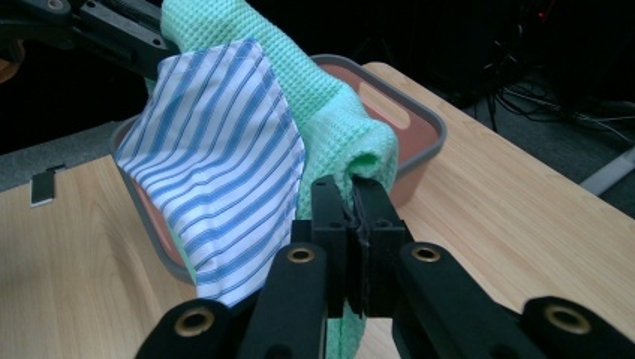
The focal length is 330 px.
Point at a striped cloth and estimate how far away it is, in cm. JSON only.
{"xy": [210, 151], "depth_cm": 13.9}
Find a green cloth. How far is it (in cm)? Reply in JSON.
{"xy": [349, 139], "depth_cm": 10.3}
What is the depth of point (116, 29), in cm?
13.4
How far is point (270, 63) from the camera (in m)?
0.129
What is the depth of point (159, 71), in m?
0.132
